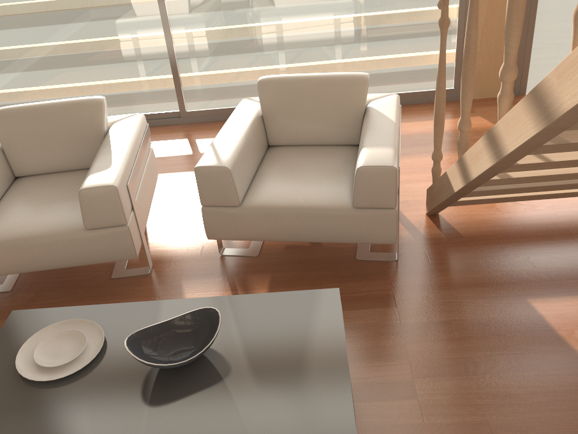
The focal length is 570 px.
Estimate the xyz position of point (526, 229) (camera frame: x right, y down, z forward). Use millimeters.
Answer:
(1195, 63, 2851)

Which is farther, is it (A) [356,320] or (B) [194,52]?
(B) [194,52]

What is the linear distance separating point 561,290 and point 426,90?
234 cm

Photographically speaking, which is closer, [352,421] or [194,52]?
[352,421]

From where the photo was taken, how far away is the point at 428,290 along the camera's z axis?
8.26ft

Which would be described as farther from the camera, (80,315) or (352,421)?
(80,315)

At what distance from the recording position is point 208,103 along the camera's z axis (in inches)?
175

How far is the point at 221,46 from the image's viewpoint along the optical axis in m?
4.21

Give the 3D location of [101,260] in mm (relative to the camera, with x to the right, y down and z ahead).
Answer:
(-854, 196, 2576)

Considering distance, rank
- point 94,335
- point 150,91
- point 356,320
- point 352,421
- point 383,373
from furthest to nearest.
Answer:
point 150,91 > point 356,320 > point 383,373 > point 94,335 > point 352,421

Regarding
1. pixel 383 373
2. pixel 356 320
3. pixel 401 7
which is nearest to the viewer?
pixel 383 373

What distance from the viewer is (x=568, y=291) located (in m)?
2.43

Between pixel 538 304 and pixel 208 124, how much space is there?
289 centimetres

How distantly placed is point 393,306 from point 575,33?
1.44 m

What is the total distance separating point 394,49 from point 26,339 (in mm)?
3268

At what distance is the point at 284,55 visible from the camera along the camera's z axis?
4245 mm

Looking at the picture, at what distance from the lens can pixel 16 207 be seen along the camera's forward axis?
2.68 metres

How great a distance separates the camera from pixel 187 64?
4.28 metres

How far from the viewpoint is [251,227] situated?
2.59m

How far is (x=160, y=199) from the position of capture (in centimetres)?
347

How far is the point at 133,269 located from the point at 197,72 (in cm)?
200

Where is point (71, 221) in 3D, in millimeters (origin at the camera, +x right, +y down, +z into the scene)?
(-978, 21, 2541)

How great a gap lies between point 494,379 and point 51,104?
2437mm
